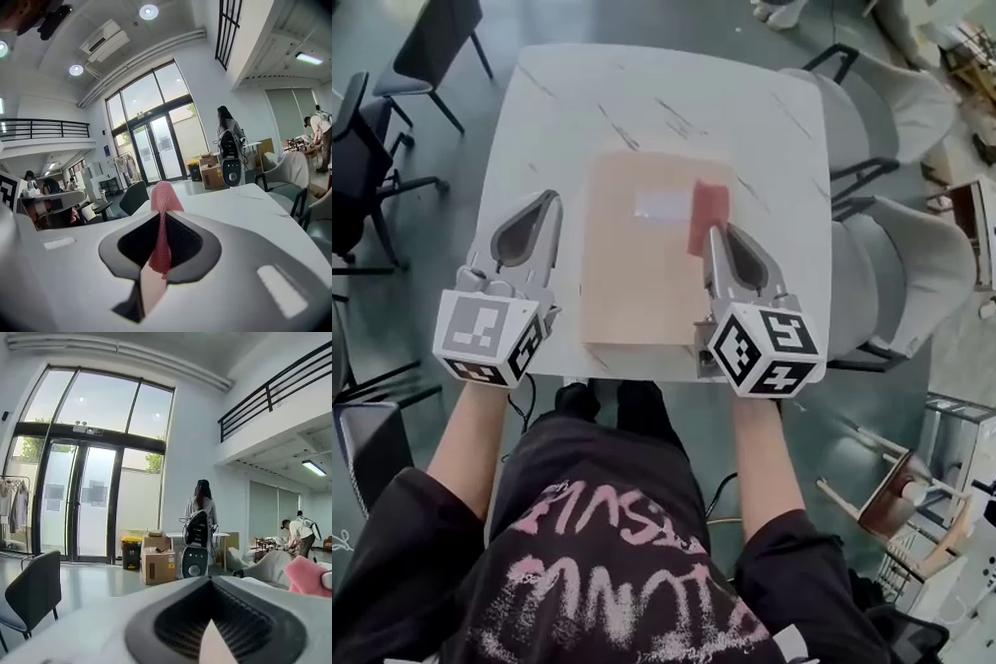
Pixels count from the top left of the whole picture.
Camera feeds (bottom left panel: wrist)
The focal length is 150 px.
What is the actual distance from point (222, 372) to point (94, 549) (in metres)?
4.949

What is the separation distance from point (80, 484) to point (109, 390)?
84.36 inches

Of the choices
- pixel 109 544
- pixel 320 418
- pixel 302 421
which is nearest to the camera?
pixel 320 418

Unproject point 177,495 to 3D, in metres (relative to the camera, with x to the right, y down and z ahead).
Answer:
(0.228, -0.058, 2.952)

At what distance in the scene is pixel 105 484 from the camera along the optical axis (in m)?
2.915

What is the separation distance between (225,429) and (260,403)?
108.1 cm

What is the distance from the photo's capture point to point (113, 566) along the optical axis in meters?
2.632

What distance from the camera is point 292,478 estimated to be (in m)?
3.665

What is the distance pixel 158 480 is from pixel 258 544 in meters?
2.993

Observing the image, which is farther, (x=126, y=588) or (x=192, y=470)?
(x=192, y=470)

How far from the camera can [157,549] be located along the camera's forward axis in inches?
91.19

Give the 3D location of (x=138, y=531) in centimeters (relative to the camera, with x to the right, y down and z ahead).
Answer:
(-54.7, 64.4, 294.0)

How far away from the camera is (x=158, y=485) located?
123.18 inches

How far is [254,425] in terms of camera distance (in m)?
2.069

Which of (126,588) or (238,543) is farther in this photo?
(238,543)

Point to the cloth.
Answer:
(314, 577)

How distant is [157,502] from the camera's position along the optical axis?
3077 mm

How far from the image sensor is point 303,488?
4.024 meters
